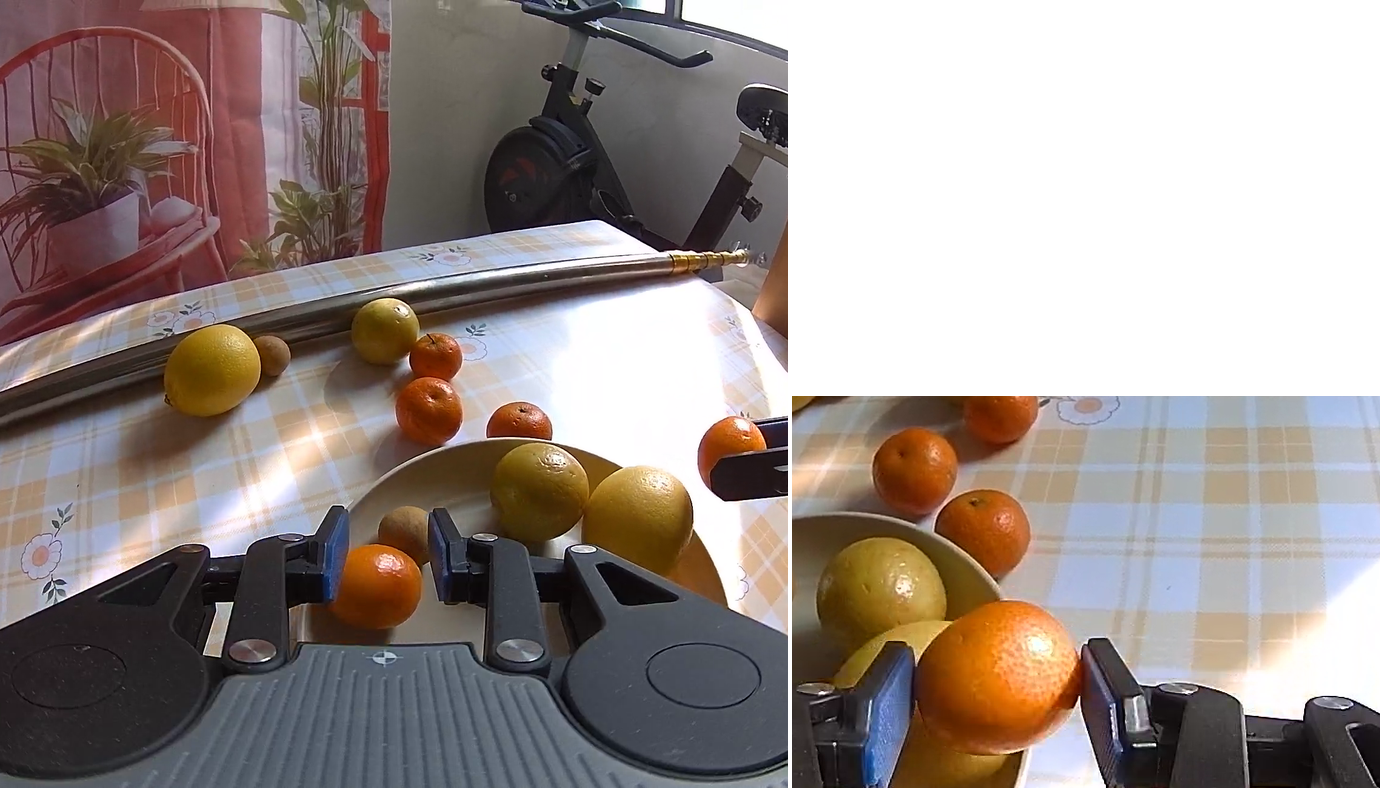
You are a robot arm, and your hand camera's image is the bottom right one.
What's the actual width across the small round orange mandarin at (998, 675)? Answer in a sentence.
Measured across, the small round orange mandarin at (998, 675) comes to 3.1cm.
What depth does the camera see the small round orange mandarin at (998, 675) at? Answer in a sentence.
The range from the camera to the small round orange mandarin at (998, 675) is 12.9cm.
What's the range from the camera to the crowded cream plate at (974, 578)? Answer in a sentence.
Along the camera's viewing axis, the crowded cream plate at (974, 578) is 25.1cm out.
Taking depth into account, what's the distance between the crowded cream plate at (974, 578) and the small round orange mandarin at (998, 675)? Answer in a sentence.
The vector from the crowded cream plate at (974, 578) to the small round orange mandarin at (998, 675) has a length of 12.2cm.
